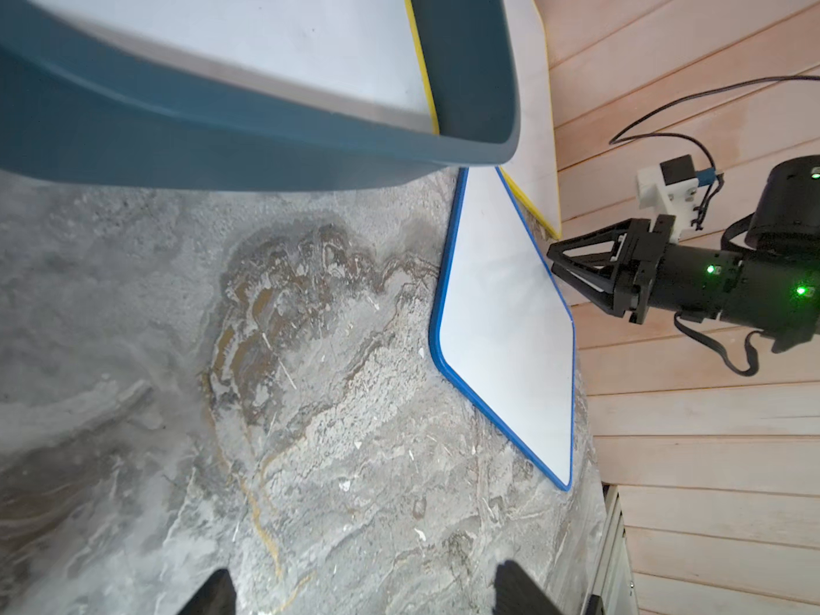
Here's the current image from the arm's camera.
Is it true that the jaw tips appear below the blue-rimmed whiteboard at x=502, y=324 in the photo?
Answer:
yes
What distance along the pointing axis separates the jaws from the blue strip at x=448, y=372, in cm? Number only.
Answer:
16.0
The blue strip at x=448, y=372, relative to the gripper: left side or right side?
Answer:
right
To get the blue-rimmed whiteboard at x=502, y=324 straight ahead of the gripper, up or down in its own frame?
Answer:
down
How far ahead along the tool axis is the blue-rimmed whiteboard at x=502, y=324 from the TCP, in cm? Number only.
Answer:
24.8
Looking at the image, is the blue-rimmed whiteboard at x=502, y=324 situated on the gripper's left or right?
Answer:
right
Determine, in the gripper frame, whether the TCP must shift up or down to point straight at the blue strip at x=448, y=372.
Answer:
down
